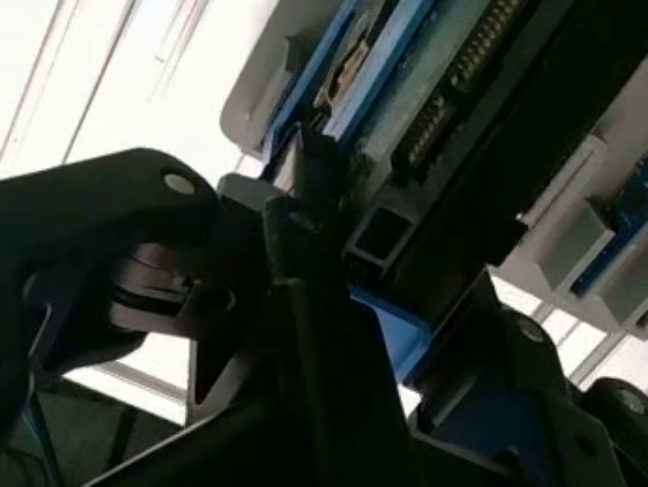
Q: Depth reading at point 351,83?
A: That's 18.1 centimeters.
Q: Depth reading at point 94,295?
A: That's 10.7 centimeters.
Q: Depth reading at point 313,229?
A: That's 12.3 centimeters.
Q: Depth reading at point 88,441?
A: That's 143.8 centimeters.
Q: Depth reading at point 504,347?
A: That's 12.1 centimeters.
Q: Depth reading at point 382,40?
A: That's 16.6 centimeters.
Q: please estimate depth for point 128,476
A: The depth is 7.3 centimeters.
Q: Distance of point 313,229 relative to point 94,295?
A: ~3.7 centimeters
